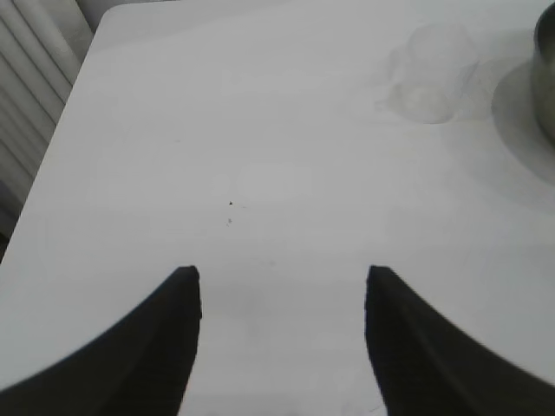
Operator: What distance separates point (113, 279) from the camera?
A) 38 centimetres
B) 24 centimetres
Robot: A
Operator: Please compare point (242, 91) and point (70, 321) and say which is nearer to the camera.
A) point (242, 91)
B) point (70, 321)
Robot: B
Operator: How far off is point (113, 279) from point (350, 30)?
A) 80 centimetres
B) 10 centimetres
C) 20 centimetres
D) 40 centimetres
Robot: D
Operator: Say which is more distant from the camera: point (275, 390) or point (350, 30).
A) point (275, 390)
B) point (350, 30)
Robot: B
